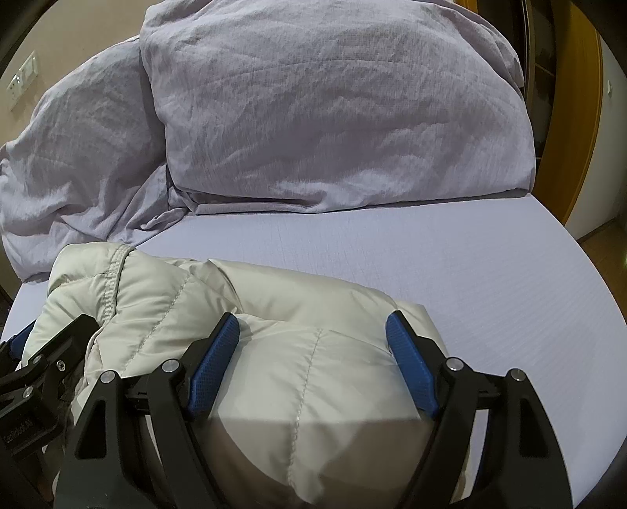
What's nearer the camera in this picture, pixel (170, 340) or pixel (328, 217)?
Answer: Pixel (170, 340) is nearer the lens.
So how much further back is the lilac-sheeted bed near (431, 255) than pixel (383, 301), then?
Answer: By about 8 cm.
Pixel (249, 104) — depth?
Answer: About 20 cm from the camera.
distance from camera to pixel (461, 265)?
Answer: I'd estimate 19 cm.
